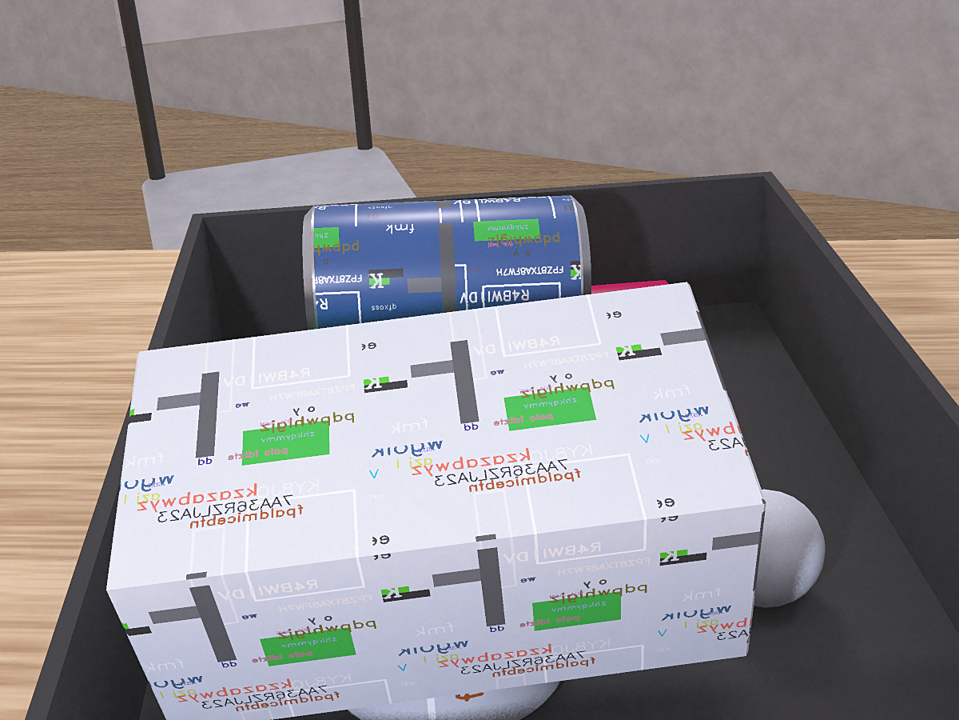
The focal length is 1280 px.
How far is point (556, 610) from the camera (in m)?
0.370
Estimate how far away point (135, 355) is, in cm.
68.2
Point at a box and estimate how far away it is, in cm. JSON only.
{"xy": [434, 507], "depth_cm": 35.5}
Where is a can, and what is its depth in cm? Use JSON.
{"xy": [440, 257], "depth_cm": 53.8}
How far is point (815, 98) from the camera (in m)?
3.187
